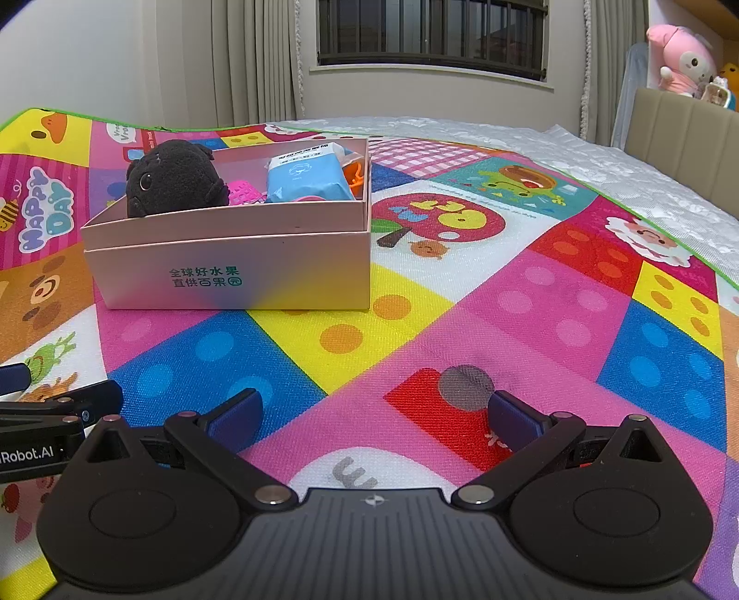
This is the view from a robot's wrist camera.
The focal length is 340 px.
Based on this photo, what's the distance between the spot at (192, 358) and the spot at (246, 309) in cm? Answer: about 4.8 centimetres
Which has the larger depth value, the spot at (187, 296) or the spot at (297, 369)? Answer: the spot at (187, 296)
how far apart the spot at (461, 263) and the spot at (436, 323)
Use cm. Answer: about 6.9 centimetres
